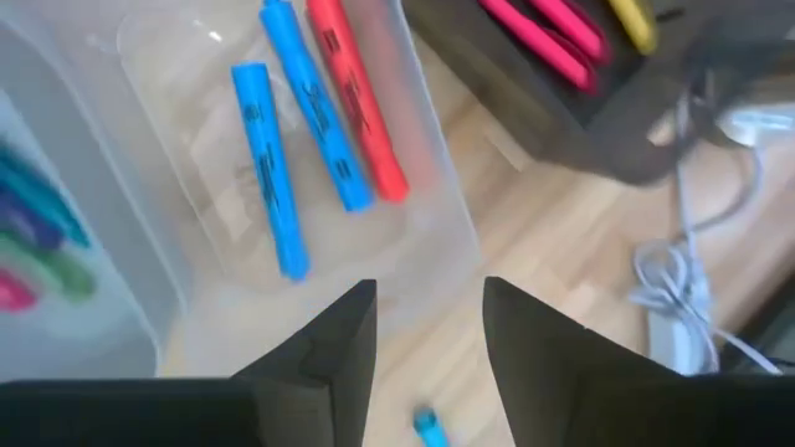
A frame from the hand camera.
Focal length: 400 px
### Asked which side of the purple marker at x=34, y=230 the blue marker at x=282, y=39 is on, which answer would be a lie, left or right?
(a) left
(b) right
a

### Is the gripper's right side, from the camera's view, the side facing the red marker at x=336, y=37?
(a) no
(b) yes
a

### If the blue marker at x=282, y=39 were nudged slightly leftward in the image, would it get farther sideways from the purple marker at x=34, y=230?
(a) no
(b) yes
a

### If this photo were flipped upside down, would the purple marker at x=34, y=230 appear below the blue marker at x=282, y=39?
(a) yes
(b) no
b

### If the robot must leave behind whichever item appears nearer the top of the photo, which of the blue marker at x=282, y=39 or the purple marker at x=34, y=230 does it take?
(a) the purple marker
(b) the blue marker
a

